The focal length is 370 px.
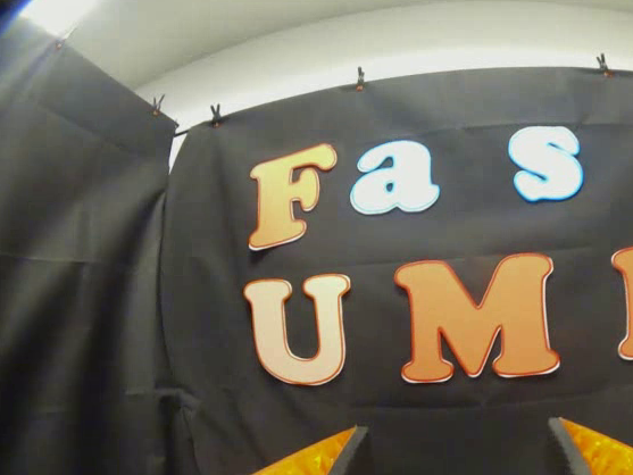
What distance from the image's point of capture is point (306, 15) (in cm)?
214.0

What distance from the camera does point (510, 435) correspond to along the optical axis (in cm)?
62.8

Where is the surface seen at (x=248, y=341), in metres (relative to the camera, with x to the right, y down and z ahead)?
(-0.211, 0.321, 0.993)

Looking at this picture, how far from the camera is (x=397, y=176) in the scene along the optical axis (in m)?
0.985

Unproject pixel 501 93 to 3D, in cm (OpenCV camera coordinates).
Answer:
(53.2, -54.4, 97.0)

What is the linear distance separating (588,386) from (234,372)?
37.11 inches

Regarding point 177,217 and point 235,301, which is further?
point 177,217

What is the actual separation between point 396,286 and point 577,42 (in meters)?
2.017

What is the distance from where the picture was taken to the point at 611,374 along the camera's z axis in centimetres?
57.5

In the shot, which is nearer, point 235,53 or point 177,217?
point 177,217

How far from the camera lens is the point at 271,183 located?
114.6 cm

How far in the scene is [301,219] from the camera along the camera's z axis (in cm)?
105.0

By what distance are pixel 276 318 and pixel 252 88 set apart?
5.773 feet

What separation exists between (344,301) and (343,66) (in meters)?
1.647

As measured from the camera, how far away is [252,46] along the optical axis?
232.5 centimetres

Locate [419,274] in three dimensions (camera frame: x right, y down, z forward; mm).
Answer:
(245, 101, 844)

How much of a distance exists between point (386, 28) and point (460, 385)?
7.367 feet

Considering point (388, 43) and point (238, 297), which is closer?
point (238, 297)

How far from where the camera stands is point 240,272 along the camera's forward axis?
42.26 inches

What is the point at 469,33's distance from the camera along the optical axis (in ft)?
5.605

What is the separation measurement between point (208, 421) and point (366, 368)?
1.818ft

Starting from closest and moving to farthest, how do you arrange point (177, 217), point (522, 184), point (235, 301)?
point (522, 184) < point (235, 301) < point (177, 217)

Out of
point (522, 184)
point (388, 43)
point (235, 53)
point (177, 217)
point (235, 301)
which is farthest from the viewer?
point (235, 53)
